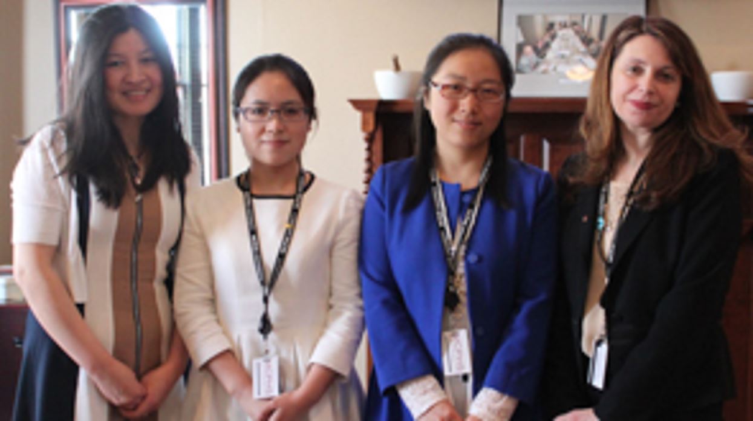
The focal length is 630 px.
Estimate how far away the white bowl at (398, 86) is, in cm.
308.0
